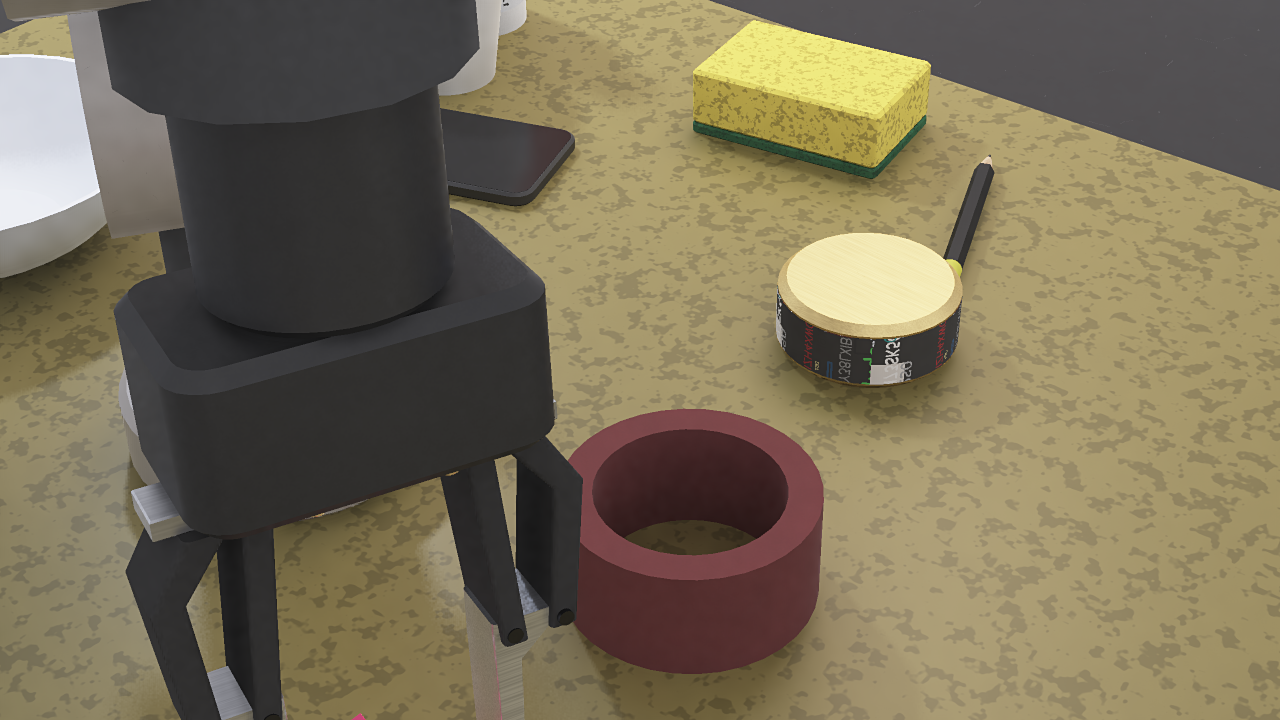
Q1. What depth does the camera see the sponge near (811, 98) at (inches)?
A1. Somewhere near 40.0 inches.

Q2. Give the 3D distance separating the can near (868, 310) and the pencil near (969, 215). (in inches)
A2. Estimated: 5.5 inches.

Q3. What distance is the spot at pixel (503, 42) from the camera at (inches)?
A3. Somewhere near 45.6 inches.

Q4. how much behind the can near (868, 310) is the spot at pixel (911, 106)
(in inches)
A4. That's about 7.0 inches.

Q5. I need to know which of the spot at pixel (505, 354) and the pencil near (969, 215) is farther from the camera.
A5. My answer is the pencil near (969, 215).

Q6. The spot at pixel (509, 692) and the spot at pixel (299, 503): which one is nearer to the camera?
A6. The closer one is the spot at pixel (299, 503).

